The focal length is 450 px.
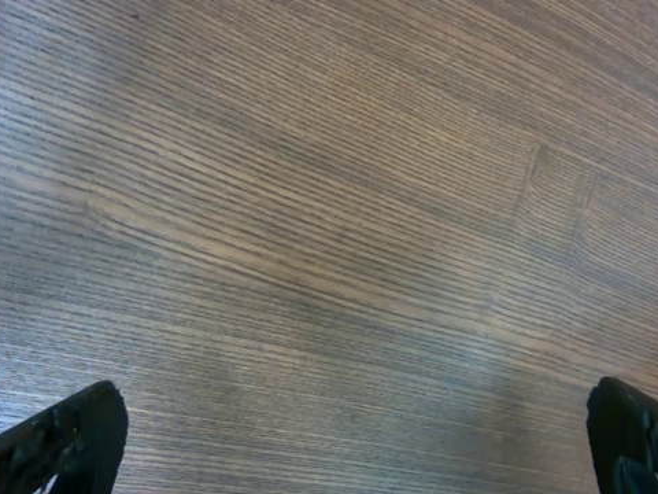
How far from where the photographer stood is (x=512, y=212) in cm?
19.9

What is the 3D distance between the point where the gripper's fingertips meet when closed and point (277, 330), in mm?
83

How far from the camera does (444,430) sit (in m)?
0.194

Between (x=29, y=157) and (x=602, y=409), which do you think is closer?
(x=602, y=409)

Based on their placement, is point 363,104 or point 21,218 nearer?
point 21,218

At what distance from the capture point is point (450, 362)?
0.634ft

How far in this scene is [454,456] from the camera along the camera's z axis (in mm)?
195

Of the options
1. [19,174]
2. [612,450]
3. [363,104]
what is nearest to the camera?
[612,450]

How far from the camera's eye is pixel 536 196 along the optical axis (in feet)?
0.663

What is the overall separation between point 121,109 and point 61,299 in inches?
2.68

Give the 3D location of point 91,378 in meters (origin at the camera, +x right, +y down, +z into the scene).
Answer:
(-0.082, 0.045, 0.158)

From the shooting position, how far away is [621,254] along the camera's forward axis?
217 millimetres

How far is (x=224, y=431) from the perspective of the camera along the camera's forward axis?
170 millimetres

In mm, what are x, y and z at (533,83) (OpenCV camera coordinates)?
(95, -76, 200)

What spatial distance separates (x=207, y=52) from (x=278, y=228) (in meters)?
0.069

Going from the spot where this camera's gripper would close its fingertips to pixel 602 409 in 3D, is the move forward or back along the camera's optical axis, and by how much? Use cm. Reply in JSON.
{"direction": "back", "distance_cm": 1.7}

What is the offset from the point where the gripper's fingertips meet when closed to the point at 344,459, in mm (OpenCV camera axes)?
(1, 53, 87)

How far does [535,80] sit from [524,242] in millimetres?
76

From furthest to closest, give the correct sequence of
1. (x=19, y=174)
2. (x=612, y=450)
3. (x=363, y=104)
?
1. (x=363, y=104)
2. (x=19, y=174)
3. (x=612, y=450)

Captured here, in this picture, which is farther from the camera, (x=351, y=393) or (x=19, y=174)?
(x=351, y=393)

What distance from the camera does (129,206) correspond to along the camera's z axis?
0.160 meters

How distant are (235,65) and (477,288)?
0.136 m

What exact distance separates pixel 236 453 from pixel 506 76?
7.71 inches

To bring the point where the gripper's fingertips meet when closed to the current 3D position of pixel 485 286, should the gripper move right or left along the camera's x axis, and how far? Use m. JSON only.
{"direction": "right", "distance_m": 0.065}

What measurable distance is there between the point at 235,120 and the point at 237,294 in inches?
2.55

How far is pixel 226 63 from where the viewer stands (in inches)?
6.55

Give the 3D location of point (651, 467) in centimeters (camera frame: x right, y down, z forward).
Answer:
(5.0, 3.4, 6.5)
